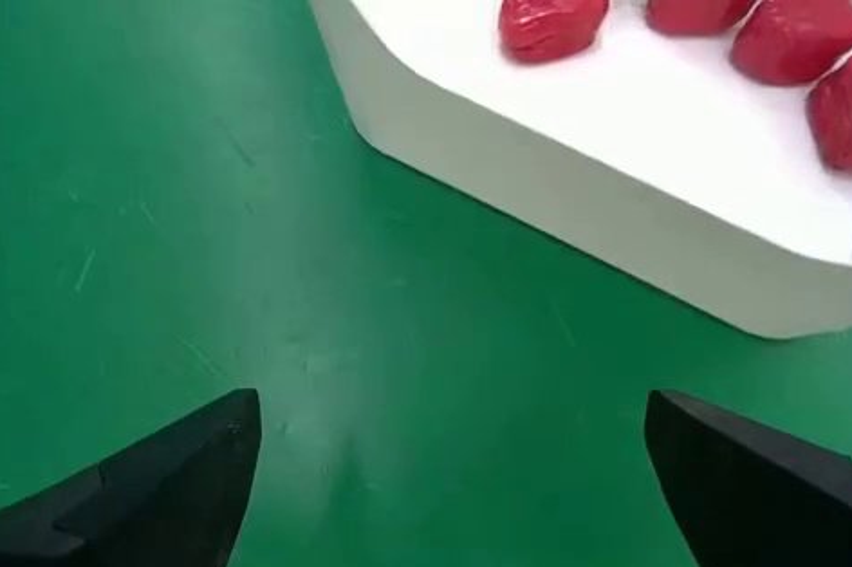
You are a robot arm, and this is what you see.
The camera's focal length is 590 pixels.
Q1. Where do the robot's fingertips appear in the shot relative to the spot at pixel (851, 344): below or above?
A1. below

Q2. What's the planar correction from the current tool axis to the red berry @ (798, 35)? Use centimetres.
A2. 12.0 cm right and 7.9 cm up

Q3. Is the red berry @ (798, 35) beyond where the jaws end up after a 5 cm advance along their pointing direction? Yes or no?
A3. yes

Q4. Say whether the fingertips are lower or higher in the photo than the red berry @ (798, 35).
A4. lower

